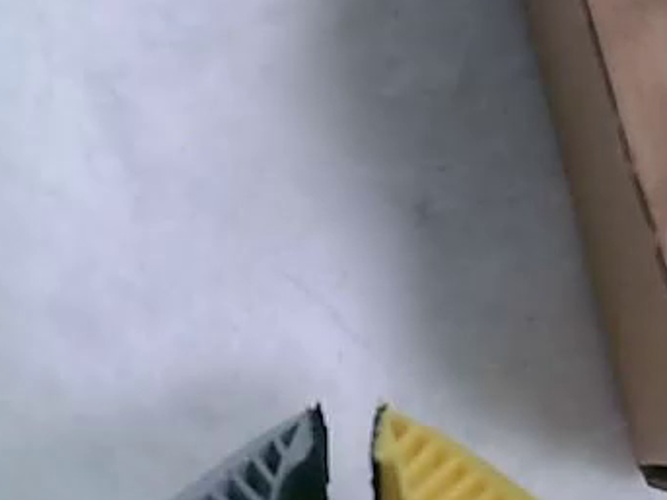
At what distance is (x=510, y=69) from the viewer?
173 millimetres

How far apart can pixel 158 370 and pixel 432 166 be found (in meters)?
0.065

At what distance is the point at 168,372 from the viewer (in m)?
0.165

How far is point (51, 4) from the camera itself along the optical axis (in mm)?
186

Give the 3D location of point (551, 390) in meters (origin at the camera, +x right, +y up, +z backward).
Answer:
(0.040, -0.026, -0.158)

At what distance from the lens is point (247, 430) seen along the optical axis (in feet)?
0.528

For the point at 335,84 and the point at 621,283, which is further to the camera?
the point at 335,84

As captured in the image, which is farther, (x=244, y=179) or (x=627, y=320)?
(x=244, y=179)

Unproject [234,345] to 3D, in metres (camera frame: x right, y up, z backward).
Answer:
(-0.018, -0.018, -0.165)

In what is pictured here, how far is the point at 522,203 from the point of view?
6.54 inches

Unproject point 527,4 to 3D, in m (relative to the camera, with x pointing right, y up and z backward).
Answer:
(0.038, 0.047, -0.169)

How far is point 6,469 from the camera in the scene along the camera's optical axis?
0.164 metres

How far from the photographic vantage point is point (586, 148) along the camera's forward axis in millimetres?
145

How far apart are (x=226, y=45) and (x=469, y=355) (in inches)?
3.10

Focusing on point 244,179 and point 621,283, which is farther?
point 244,179

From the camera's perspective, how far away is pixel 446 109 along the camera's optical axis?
0.172 m

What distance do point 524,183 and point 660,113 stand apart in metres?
0.029

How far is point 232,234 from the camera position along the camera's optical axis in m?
0.170

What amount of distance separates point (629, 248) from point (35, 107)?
11.8 cm

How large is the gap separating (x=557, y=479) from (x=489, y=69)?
0.080m

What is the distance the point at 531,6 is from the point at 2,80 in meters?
0.106
